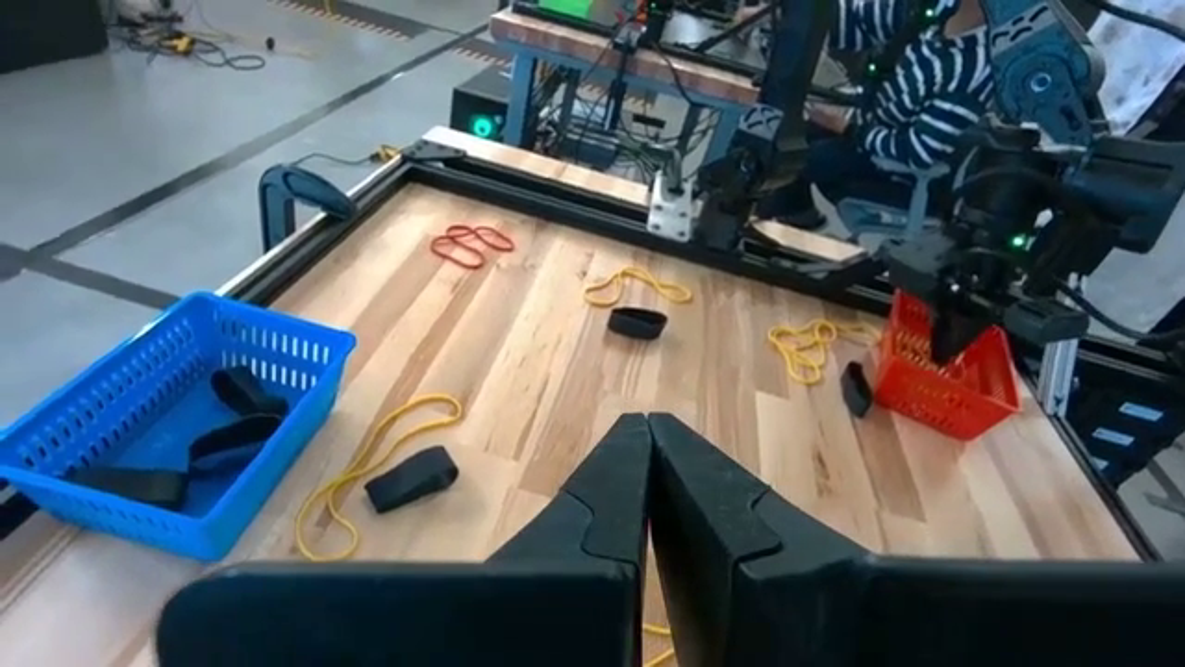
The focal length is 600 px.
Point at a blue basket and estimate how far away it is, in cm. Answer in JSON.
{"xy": [124, 417], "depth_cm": 34.2}
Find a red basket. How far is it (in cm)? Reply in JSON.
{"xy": [960, 397], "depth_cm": 51.5}
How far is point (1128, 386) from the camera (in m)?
0.68
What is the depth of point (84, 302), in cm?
160.7
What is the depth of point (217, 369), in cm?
40.3
